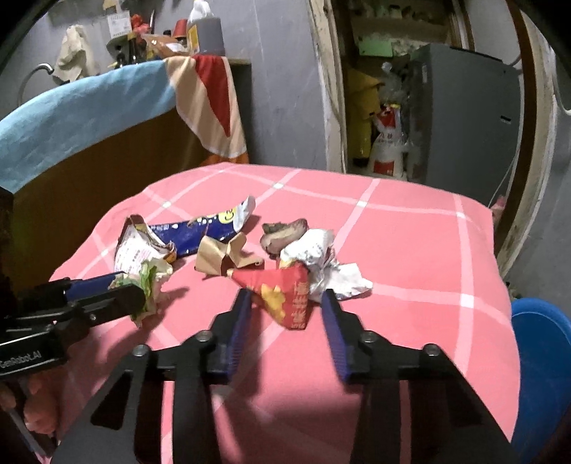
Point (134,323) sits 0.123 m from the camera.
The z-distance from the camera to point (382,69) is 1.068 m.
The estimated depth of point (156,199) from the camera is 0.265 m.
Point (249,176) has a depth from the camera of 0.295 m.
